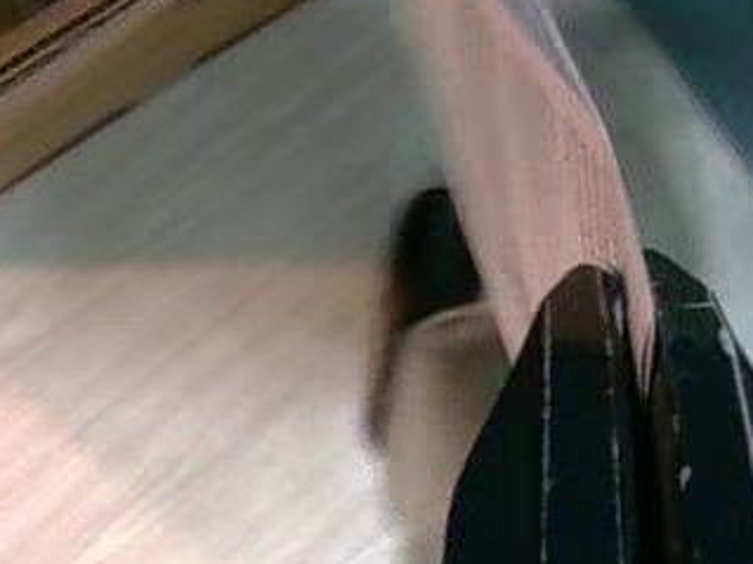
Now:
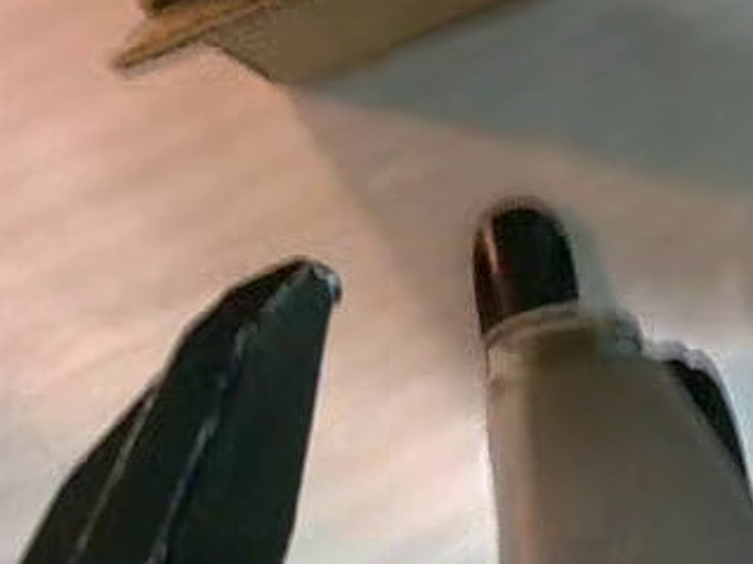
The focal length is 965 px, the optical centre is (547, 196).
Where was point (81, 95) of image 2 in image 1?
out of view
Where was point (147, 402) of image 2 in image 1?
on the gripper
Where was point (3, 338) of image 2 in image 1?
out of view
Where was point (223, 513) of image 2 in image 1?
on the gripper
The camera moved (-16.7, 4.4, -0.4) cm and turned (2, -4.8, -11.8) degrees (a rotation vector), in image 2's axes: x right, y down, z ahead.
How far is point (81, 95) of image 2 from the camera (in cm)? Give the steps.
Same point in image 1: out of view, so can't triangulate
Depth by eye ~ 61.5 cm
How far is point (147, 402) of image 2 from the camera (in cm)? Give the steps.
Same point in image 1: it moves with the camera, so can't triangulate
Depth by eye ~ 8.1 cm
